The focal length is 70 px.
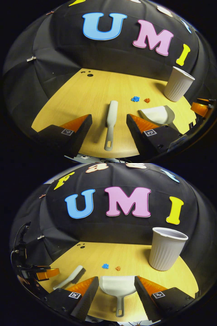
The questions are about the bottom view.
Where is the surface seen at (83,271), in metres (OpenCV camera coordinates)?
(-0.156, 0.181, 0.392)

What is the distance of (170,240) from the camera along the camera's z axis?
0.238 m

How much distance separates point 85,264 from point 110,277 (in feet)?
0.679

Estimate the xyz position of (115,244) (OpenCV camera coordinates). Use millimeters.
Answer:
(73, 1, 701)

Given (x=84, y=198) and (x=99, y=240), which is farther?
(x=99, y=240)

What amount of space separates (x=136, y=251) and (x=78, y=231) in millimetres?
593

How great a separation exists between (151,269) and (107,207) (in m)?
0.602

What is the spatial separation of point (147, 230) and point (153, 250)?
28.0 centimetres

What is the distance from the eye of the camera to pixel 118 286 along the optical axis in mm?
288

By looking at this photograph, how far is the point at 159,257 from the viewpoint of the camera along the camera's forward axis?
31.9 centimetres

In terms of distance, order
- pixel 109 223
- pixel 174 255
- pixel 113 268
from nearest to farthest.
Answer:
pixel 174 255
pixel 113 268
pixel 109 223

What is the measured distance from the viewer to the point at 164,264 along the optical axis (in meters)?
0.302

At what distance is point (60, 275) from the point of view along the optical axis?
0.337 m

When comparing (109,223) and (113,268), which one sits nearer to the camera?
(113,268)

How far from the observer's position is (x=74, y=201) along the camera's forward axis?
482mm

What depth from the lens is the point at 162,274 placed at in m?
0.309

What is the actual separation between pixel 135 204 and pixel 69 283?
0.736 m

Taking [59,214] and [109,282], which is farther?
[59,214]

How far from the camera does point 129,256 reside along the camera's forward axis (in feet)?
1.690

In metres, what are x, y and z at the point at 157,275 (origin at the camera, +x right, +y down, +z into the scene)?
(0.278, 0.208, 0.309)

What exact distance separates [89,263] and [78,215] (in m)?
0.473

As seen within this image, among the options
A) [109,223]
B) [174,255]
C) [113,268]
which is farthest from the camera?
[109,223]

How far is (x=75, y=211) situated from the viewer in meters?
0.538
